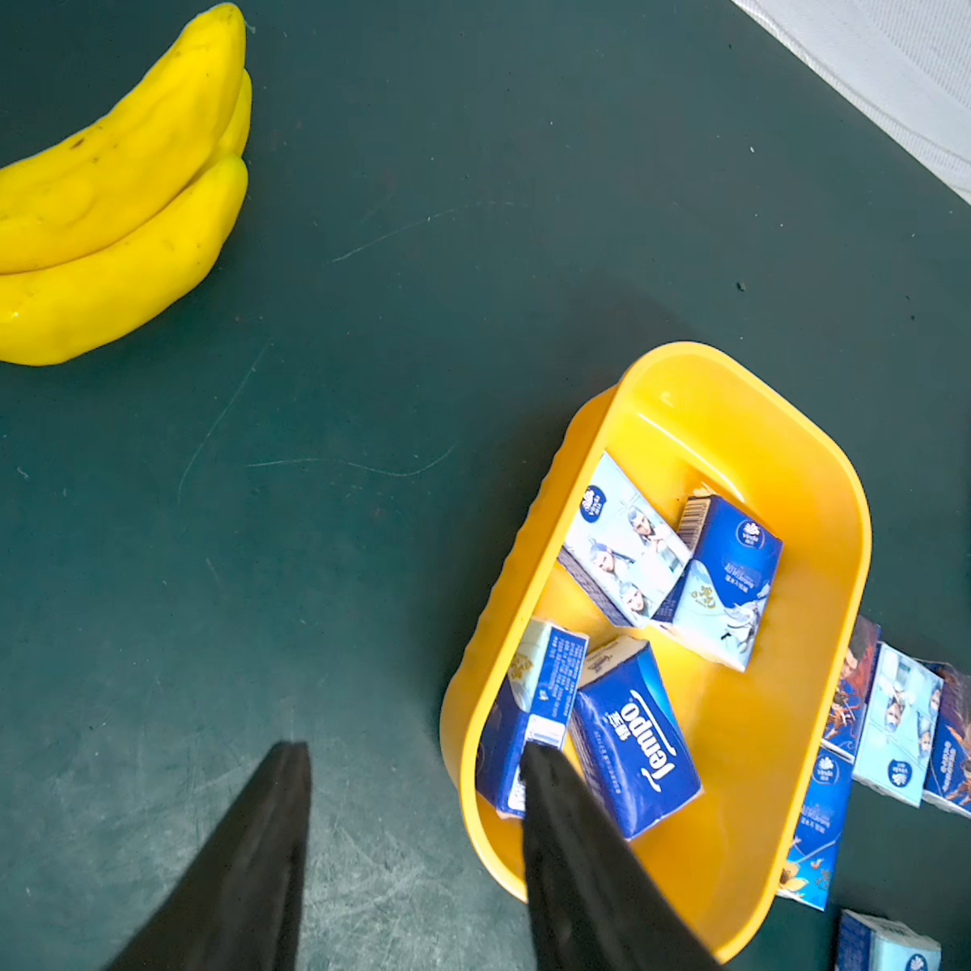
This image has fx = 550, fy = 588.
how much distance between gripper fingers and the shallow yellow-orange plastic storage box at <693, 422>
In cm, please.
~27.9 cm
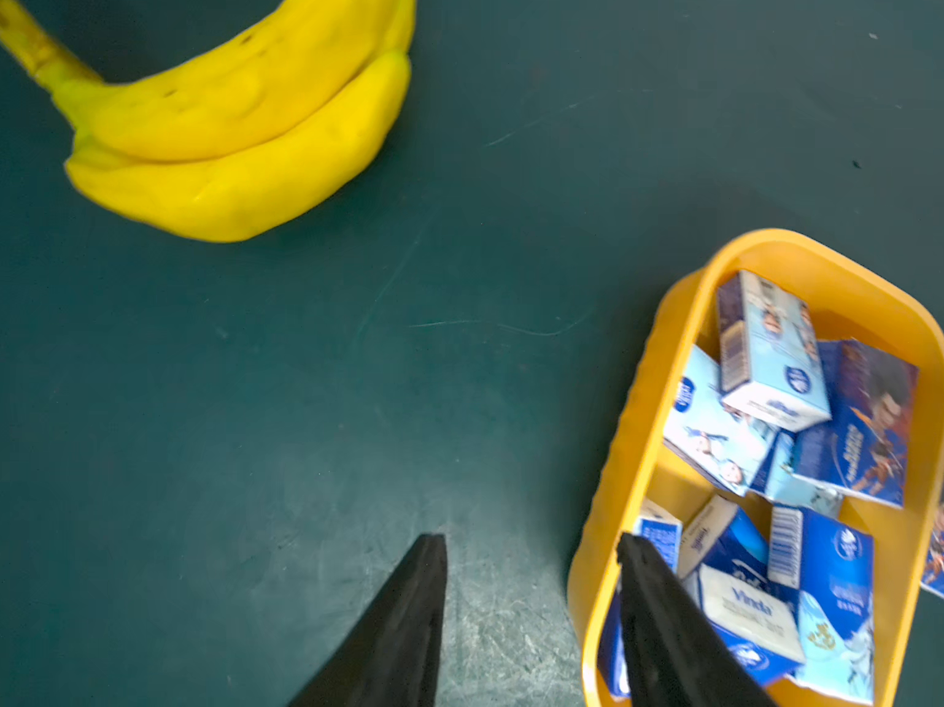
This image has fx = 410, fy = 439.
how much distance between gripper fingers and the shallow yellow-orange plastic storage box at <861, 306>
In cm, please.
~24.3 cm
